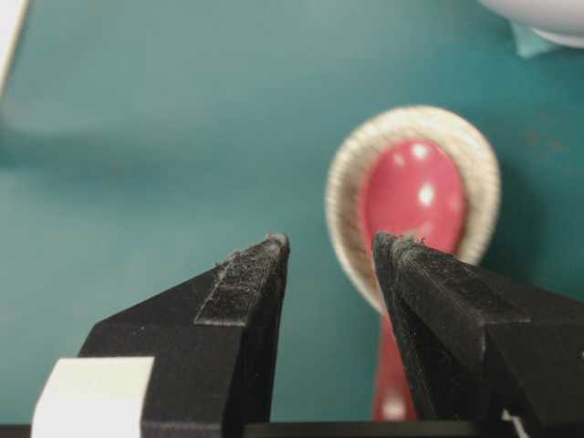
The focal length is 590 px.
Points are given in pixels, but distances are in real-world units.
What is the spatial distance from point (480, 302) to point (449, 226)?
12.8cm

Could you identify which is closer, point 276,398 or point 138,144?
point 276,398

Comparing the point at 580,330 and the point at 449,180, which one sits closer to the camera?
the point at 580,330

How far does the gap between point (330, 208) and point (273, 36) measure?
0.485ft

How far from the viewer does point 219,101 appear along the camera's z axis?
0.32 meters

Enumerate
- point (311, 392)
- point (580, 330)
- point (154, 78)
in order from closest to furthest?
point (580, 330), point (311, 392), point (154, 78)

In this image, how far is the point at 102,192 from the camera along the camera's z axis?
0.999 ft

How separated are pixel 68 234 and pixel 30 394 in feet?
0.27

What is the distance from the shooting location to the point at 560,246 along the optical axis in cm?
22.4

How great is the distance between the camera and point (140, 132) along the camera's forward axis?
32.1 centimetres

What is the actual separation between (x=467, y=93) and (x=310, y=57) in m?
0.09

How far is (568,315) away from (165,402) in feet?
0.20

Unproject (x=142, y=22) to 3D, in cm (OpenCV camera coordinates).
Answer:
(-9.3, -13.0, 37.7)

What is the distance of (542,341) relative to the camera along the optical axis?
84mm

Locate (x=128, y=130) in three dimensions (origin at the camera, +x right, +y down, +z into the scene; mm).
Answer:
(-88, -53, 325)

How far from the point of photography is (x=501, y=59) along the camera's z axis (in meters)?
0.28

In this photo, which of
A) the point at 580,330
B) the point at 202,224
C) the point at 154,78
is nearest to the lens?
the point at 580,330

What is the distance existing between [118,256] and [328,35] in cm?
16.2

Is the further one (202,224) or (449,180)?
(202,224)

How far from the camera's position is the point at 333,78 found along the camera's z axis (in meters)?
0.30

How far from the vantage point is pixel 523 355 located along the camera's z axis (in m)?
0.08

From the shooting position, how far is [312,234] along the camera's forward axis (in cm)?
25.6

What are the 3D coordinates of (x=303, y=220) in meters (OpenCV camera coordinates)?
(0.007, -0.003, 0.262)
